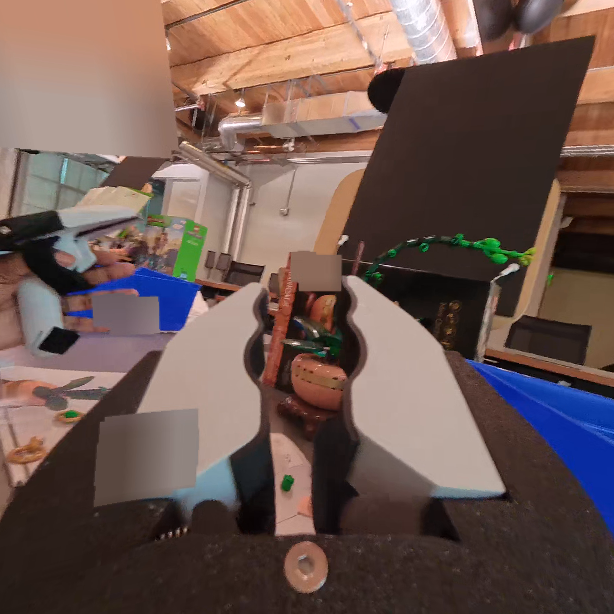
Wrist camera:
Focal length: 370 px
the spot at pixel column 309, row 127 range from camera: 161.2 inches.
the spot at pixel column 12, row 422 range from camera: 10.4 inches.
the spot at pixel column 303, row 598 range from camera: 1.8 inches.
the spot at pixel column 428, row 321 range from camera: 15.4 inches.
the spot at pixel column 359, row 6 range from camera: 131.1 inches.
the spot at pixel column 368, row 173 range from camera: 25.1 inches.
